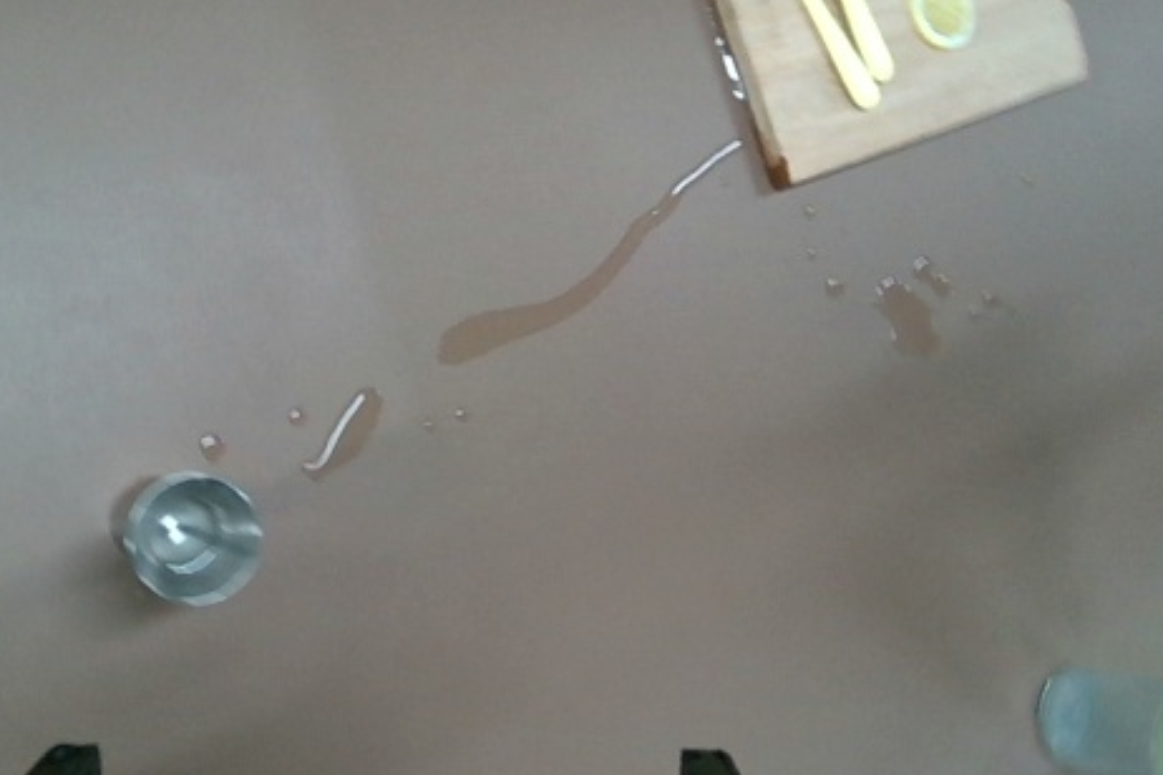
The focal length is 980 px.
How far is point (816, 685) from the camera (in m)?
0.625
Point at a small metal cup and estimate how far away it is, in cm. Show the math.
Pixel: (192, 539)
Edges: (159, 478), (228, 598)
Size in pixels = √((228 - 159)² + (598 - 478)²) = 138 px
True size ≈ 6.4 cm
Depth = focal length × true size / size in pixels = 980 × 6.4 / 138 = 45.4 cm
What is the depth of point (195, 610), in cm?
46.7
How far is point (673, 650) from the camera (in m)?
0.581
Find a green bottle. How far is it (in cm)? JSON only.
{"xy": [1154, 733], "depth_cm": 64.3}
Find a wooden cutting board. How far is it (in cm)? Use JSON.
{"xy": [977, 84], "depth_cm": 68.9}
